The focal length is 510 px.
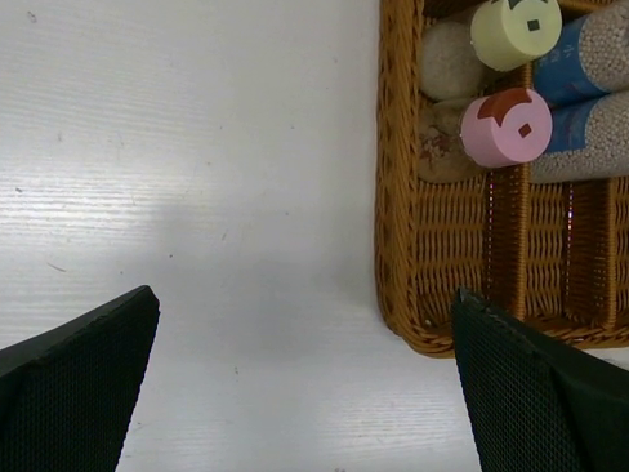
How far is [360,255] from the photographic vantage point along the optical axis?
40.7cm

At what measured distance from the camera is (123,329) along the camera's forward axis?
125 mm

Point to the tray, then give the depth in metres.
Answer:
(398, 181), 0.349 metres

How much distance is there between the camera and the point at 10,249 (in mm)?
337

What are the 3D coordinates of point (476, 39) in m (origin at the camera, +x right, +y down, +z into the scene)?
(0.106, -0.129, 0.330)

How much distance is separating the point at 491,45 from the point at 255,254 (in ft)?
0.71

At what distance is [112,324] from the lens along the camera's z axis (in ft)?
0.39

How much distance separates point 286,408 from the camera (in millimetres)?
394

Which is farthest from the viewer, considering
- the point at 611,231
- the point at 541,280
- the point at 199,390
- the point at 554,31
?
the point at 541,280

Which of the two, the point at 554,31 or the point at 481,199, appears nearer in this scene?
the point at 554,31

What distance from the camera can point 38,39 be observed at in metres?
0.34

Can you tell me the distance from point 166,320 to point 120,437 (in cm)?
25.0

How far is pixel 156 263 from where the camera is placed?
1.193ft

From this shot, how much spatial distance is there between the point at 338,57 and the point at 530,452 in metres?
0.35

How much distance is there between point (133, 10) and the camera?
354 mm

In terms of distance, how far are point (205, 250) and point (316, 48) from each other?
177mm

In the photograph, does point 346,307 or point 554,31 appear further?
point 346,307

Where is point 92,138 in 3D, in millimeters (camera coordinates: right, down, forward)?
(-153, -67, 349)
